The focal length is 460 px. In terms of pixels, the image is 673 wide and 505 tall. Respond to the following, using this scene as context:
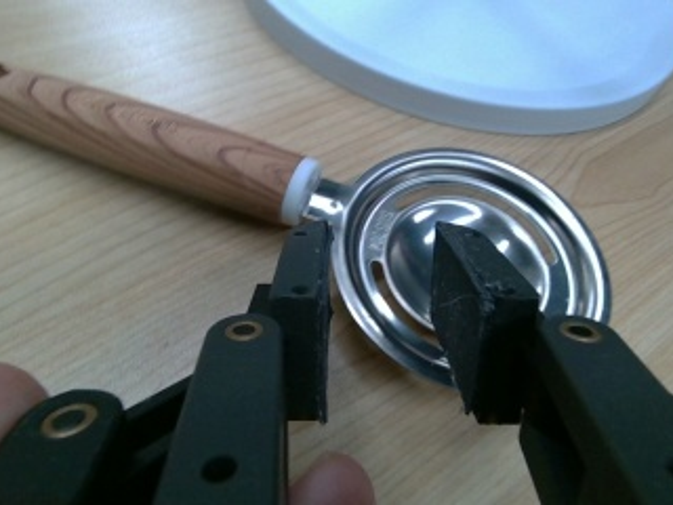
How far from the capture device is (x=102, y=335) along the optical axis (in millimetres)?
107

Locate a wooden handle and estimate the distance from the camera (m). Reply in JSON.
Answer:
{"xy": [112, 131], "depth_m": 0.120}

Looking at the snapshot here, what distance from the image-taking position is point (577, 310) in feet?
0.343

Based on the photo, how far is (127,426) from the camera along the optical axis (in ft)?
0.203

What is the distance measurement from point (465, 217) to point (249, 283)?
60 mm

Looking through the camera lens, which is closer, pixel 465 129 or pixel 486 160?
pixel 486 160

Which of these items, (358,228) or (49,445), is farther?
(358,228)

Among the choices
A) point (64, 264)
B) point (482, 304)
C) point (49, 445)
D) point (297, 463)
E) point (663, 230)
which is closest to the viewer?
point (49, 445)

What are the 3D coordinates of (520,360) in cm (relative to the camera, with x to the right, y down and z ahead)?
(3.0, 1.8, 7.4)

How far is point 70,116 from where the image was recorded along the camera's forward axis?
0.122m

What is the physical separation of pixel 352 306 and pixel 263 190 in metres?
0.039

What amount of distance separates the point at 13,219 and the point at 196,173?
5.2cm

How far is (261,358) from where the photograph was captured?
63mm

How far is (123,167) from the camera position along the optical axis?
12.3 centimetres

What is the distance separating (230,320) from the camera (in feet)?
0.236

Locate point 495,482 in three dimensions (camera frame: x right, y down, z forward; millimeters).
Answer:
(36, 52, 102)

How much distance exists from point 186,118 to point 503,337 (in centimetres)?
9.7

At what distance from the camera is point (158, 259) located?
0.120 meters
